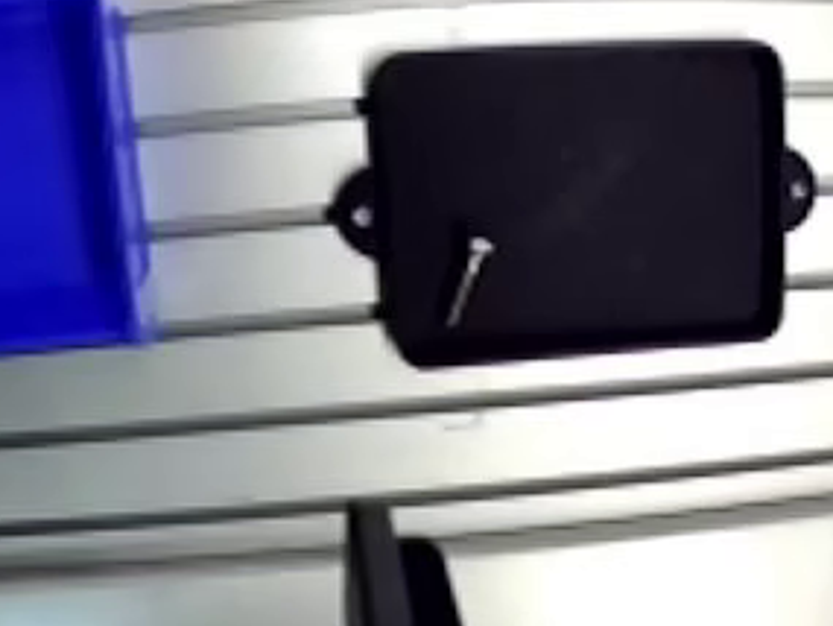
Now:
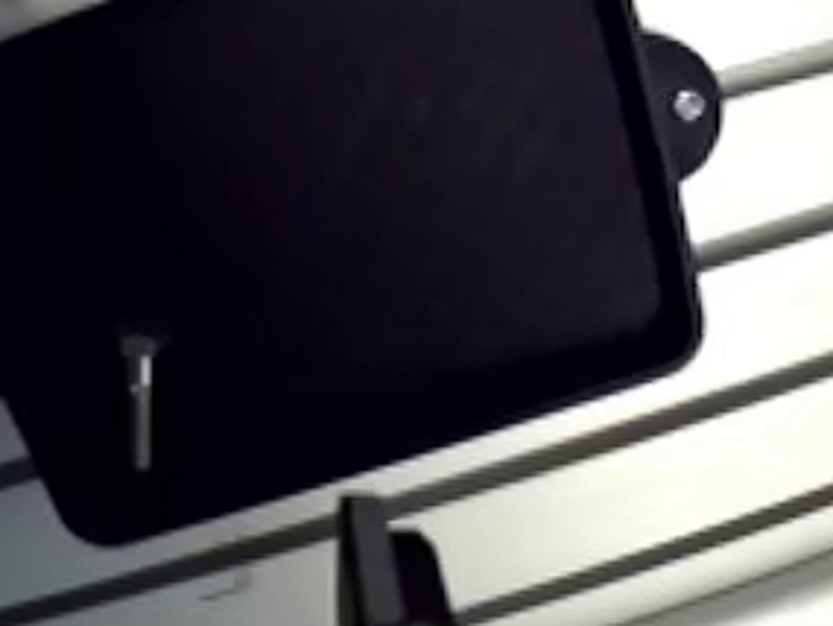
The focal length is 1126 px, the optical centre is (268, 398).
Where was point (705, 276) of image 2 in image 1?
[788, 293]
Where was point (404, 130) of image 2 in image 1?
[647, 165]
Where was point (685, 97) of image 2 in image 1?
[797, 185]
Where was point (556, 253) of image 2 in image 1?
[709, 257]
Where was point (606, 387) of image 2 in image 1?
[722, 340]
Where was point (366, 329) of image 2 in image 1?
[597, 274]
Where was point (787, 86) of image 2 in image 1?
out of view
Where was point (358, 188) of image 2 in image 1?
[614, 191]
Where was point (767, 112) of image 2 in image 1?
out of view
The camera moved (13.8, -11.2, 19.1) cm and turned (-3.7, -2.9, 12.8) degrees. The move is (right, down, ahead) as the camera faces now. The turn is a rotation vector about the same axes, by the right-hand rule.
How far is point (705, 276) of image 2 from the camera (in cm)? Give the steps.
Match in image 1: (788, 293)
Lens distortion: too large to triangulate
Depth ~ 32.5 cm
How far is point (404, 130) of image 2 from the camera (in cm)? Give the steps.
Match in image 1: (647, 165)
Lens distortion: too large to triangulate
Depth ~ 30.3 cm
